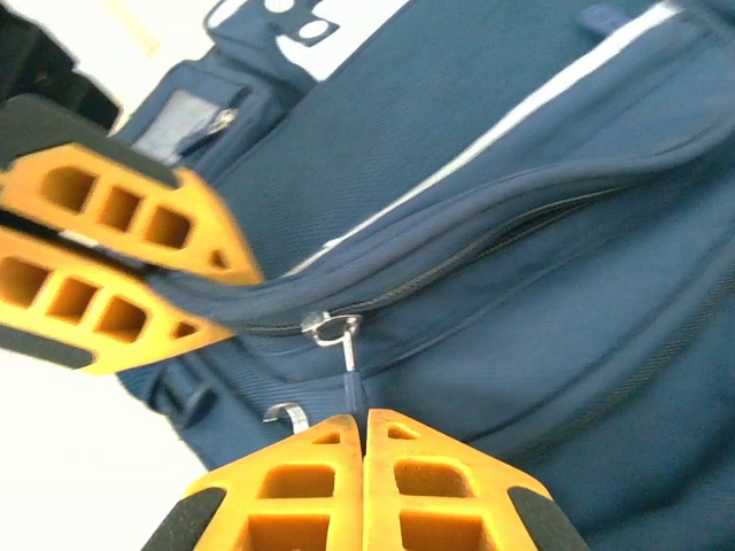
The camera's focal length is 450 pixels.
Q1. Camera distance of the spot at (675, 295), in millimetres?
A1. ~117mm

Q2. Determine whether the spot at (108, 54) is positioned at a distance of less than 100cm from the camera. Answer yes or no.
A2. Yes

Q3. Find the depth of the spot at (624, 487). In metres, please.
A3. ~0.108m

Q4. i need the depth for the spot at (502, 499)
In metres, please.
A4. ~0.061m

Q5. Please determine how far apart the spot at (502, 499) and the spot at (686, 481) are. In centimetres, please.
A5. ~7.4cm

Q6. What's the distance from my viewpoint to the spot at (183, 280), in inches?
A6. ~4.5in

